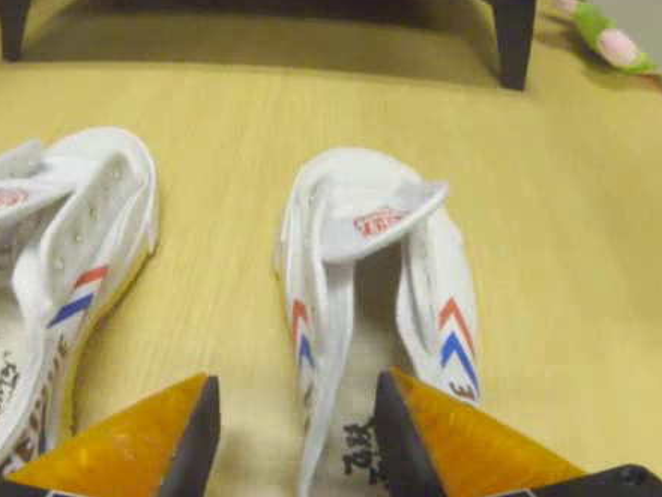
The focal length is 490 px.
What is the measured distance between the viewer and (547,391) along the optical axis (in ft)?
0.68

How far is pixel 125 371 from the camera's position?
0.20m

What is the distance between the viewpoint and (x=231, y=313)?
222mm

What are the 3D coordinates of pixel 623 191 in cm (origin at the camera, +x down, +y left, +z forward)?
(-4.0, -21.5, 30.3)

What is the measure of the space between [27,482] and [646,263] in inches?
12.84

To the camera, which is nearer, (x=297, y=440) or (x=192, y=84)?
(x=297, y=440)

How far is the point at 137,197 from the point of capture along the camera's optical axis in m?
0.21

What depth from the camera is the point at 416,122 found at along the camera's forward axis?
32.9 cm

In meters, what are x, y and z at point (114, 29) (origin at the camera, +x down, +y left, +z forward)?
(-0.239, 0.208, 0.389)

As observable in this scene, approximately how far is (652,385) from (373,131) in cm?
25.4

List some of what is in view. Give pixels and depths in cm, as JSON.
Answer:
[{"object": "wooden table", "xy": [641, 275], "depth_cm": 25.6}]

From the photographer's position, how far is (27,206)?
147mm

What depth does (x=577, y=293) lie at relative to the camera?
24.5 centimetres

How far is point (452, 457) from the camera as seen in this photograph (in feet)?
0.34

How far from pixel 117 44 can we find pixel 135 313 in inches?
12.02

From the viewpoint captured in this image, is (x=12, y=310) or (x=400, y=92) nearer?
(x=12, y=310)

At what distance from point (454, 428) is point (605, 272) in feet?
0.63

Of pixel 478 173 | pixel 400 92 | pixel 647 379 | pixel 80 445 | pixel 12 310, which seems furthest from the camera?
pixel 400 92
